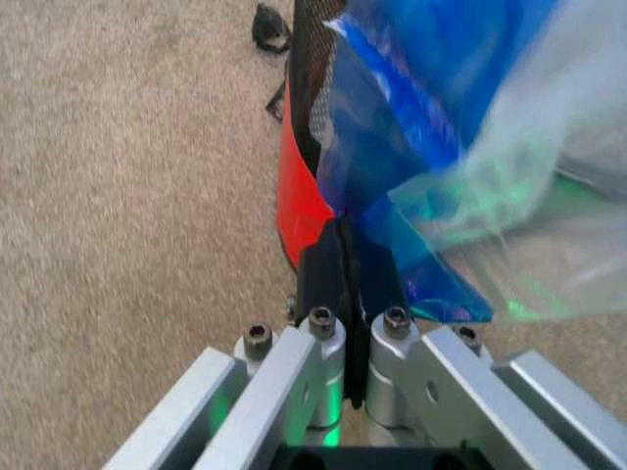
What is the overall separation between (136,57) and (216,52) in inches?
4.13

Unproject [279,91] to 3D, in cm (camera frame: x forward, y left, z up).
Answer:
(46.2, 4.5, 15.7)

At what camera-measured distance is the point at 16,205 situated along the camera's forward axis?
0.337 metres

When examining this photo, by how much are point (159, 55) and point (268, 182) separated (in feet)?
0.674

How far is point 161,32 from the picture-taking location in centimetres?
45.1

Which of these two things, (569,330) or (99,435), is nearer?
(99,435)

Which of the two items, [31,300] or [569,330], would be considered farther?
[569,330]

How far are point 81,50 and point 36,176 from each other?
0.474ft

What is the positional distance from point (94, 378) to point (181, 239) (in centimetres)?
13.1

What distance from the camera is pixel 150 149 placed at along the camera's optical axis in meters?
0.390

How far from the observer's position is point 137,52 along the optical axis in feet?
1.410

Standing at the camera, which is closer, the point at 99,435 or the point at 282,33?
the point at 99,435

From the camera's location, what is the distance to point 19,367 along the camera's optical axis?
29.5cm

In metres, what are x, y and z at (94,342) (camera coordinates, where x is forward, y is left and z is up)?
(0.314, 0.215, -0.079)

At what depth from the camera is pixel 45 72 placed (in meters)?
0.390

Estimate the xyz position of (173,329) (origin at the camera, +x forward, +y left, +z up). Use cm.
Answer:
(33.4, 14.4, -7.3)

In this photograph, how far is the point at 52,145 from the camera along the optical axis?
0.365 meters

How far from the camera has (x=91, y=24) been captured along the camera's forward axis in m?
0.426

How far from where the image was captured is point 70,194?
353 millimetres

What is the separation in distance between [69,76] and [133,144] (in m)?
0.108

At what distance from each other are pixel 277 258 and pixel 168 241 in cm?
12.4
